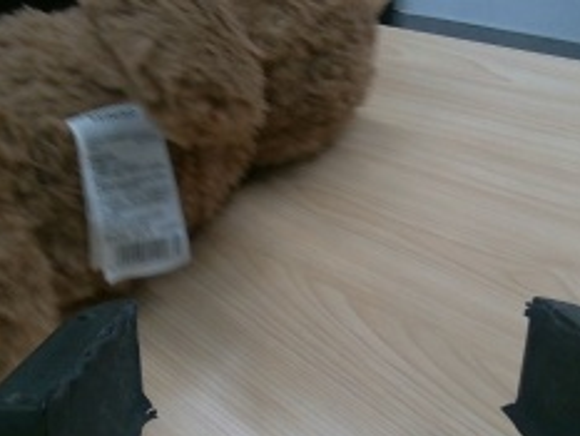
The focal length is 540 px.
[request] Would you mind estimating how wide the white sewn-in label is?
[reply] I'd put it at 36mm.
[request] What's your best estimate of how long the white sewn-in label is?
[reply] 66mm or so.
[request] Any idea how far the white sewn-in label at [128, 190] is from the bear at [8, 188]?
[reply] roughly 42mm
